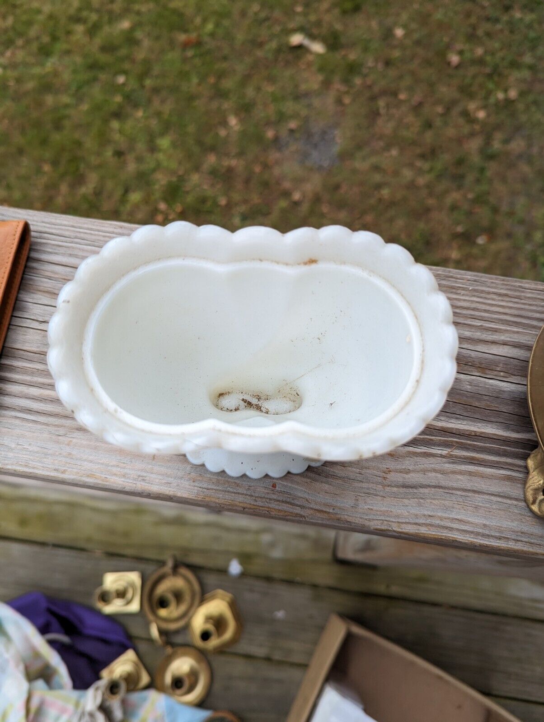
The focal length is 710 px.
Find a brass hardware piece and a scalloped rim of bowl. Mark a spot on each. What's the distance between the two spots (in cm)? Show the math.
Brass hardware piece: at (171, 596), depth ≈ 61.6 cm
Scalloped rim of bowl: at (232, 252), depth ≈ 34.3 cm
Gap in the image plane ≈ 26.6 cm
Depth gap = 61.6 − 34.3 = 27.3 cm
Distance = √(gap in the image plane² + depth gap²) = √(26.6² + 27.3²) = 38.1 cm
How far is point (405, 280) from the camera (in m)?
0.332
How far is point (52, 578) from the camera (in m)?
0.628
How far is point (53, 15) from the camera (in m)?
0.839
